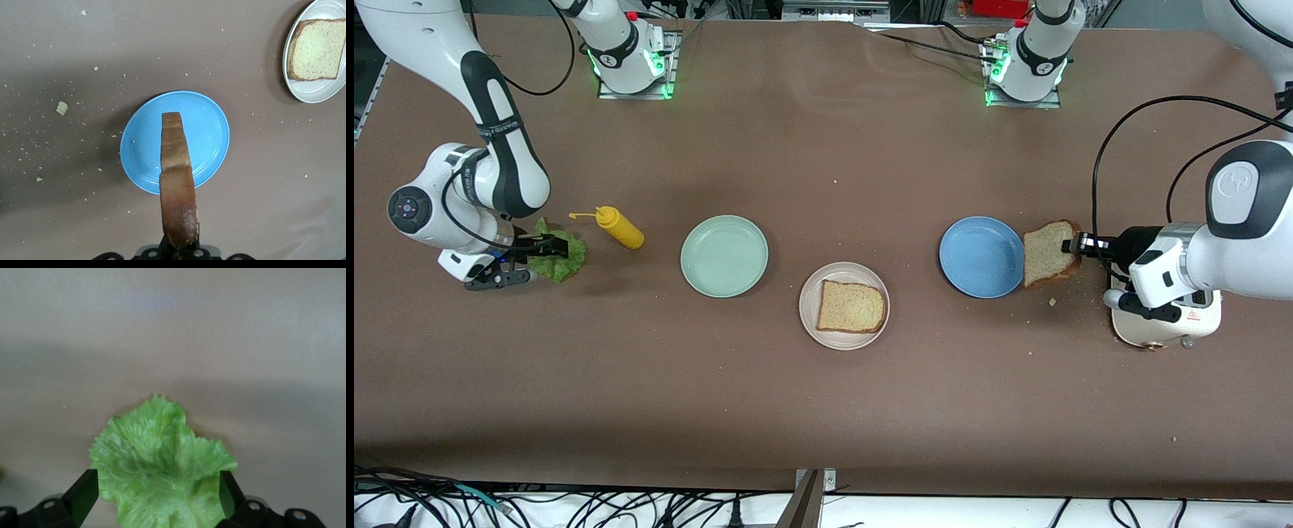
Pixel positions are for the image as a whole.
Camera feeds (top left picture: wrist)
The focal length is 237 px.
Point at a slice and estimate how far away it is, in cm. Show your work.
Position in the image: (177, 182)
Edge pixels: (159, 183), (193, 179)
Apparent size = sqrt((193 - 159)**2 + (183 - 179)**2) = 34 px
Physical size ~ 1.8 cm
Depth = focal length * physical size / apparent size = 237 * 1.8 / 34 = 12.5 cm
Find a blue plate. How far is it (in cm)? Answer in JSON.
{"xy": [210, 133], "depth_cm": 44.6}
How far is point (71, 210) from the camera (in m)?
0.410
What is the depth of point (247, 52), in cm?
41.5
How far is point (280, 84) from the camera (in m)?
0.470
